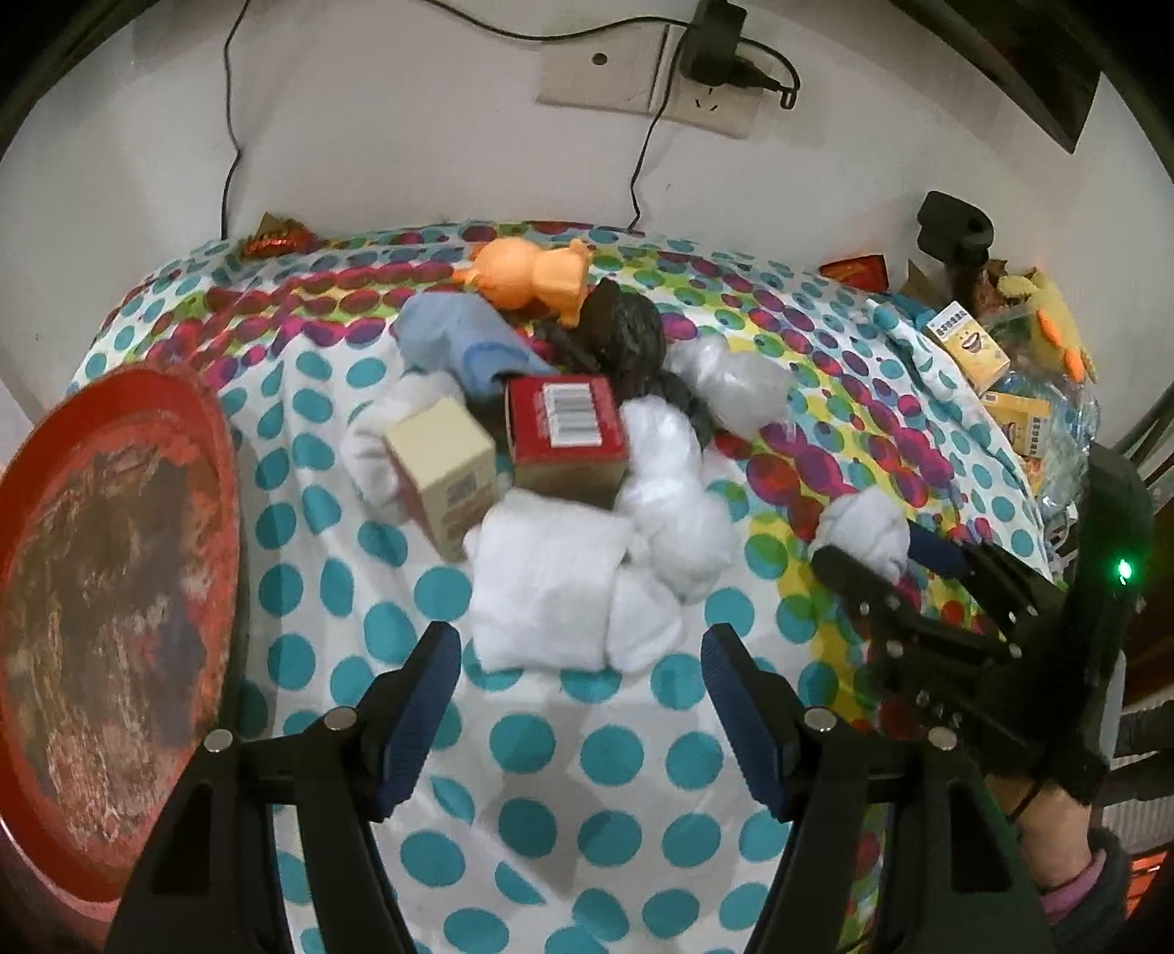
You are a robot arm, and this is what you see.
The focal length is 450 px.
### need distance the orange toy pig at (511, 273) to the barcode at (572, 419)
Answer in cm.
12.5 centimetres

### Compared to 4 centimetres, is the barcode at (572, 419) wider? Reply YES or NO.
NO

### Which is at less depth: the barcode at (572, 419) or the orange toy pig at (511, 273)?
the barcode

